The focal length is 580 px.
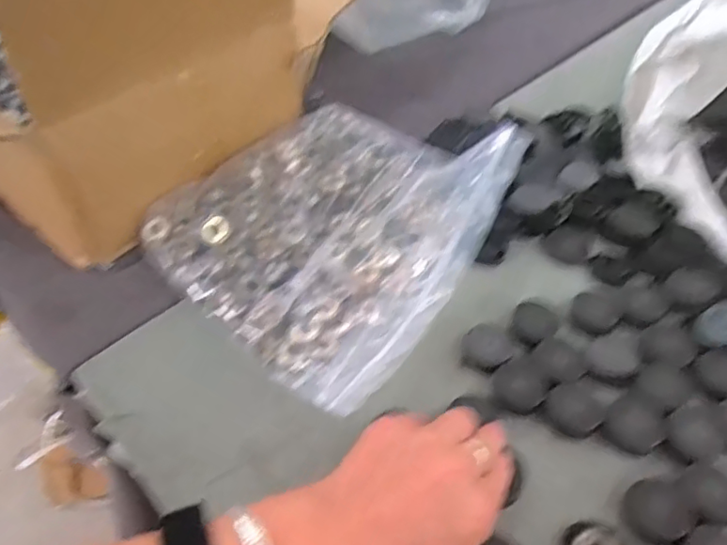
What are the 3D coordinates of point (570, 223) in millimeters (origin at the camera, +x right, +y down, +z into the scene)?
(167, -40, 468)

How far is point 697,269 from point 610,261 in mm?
62

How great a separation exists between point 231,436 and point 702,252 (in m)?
0.371

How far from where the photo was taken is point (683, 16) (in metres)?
0.419

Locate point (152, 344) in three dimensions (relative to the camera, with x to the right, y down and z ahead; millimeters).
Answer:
(-149, 51, 412)

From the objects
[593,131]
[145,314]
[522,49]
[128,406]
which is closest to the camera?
[128,406]

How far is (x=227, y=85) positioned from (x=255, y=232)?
122 mm

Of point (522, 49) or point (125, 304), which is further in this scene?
point (522, 49)

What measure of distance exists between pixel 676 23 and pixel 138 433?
1.538 ft

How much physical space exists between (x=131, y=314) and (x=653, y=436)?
1.184 ft

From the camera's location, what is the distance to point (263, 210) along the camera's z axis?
0.460 metres

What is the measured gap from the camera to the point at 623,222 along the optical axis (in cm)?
45.9

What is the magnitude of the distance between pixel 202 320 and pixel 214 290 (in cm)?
2.3

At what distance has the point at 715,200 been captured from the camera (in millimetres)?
470

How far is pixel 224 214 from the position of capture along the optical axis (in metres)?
0.459

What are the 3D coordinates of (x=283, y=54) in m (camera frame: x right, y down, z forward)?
(-0.068, -0.186, 0.496)

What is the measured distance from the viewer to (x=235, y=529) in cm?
24.4

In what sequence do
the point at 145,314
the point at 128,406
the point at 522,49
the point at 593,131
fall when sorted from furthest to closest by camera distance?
1. the point at 522,49
2. the point at 593,131
3. the point at 145,314
4. the point at 128,406

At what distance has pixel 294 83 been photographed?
0.525 m

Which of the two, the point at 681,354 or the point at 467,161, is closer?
the point at 681,354

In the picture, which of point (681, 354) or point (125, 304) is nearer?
point (681, 354)

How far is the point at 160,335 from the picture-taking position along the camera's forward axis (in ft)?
1.358

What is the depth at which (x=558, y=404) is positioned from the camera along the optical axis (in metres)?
0.364
